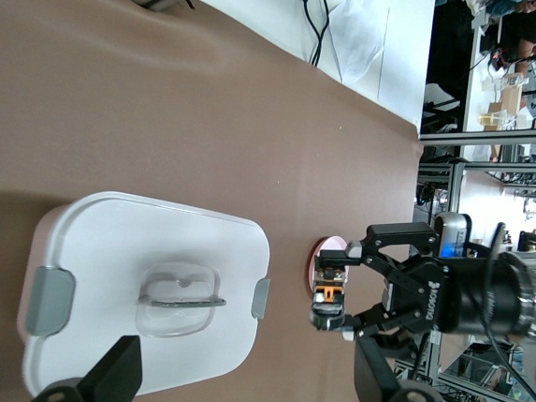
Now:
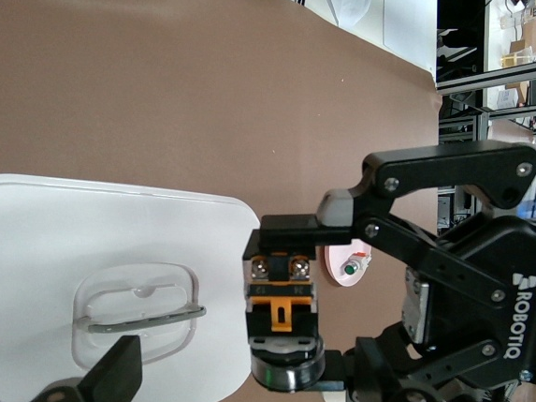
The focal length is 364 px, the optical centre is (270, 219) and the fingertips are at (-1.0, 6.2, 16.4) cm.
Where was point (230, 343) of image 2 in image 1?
[235, 331]
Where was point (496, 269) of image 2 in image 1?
[421, 279]
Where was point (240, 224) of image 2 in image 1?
[253, 240]
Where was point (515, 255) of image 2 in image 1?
[429, 273]
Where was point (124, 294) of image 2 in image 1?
[172, 283]
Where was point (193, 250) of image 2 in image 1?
[219, 257]
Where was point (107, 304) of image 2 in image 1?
[160, 288]
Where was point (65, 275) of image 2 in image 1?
[137, 265]
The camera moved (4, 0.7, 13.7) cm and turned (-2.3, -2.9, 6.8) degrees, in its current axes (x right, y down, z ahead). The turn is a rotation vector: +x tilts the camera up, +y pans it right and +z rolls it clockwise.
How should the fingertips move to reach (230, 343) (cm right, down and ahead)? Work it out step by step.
Same point in image 1: (235, 331)
Lens distortion: small
Corrected for the turn = (235, 331) rotated by (2.3, 2.9, -6.8) degrees = (266, 317)
Parallax in x = 266 - 230 = 36 px
Pixels from centre = 266 - 270 = -4 px
Depth = (focal length · move right - pixels from centre · move ahead) / parallax = (364 · 4 - (-4) · 13.7) / 36 = (1456 - (-54.8)) / 36 = 1510.8 / 36 = 42.0 cm
Right of the camera = (x - centre x) · depth / focal length = (230 - 270) · 42.0 / 364 = -4.6 cm
Down from the camera = (y - centre y) · depth / focal length = (343 - 219) · 42.0 / 364 = 14.3 cm
From the fingertips = (right, down, depth) - fingertips = (-4.6, 14.3, 42.0) - (-1.0, 6.2, 16.4) = (-3.6, 8.1, 25.6) cm
Between the fingers? no
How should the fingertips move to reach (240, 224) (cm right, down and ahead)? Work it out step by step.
Same point in image 1: (253, 240)
Lens distortion: small
Corrected for the turn = (253, 240) rotated by (2.3, 2.9, -6.8) degrees = (273, 226)
Parallax in x = 273 - 240 = 33 px
Pixels from centre = 273 - 270 = 3 px
Depth = (focal length · move right - pixels from centre · move ahead) / parallax = (364 · 4 - 3 · 13.7) / 33 = (1456 - 41.1) / 33 = 1414.9 / 33 = 42.9 cm
Right of the camera = (x - centre x) · depth / focal length = (240 - 270) · 42.9 / 364 = -3.5 cm
Down from the camera = (y - centre y) · depth / focal length = (224 - 219) · 42.9 / 364 = 0.6 cm
From the fingertips = (right, down, depth) - fingertips = (-3.5, 0.6, 42.9) - (-1.0, 6.2, 16.4) = (-2.5, -5.6, 26.5) cm
Between the fingers? no
